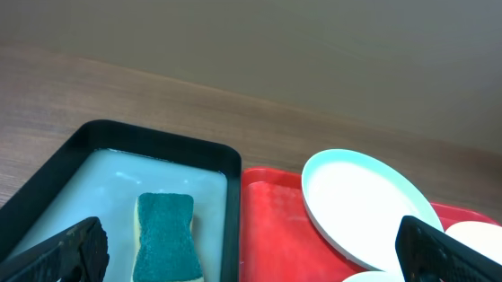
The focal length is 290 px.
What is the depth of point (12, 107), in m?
0.390
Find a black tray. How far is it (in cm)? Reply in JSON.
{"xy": [102, 134], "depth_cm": 35.1}
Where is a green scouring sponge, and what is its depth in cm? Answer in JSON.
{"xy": [166, 268], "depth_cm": 22.5}
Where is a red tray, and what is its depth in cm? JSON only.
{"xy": [290, 259], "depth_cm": 29.7}
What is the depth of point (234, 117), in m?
0.532
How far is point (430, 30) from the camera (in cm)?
55.8
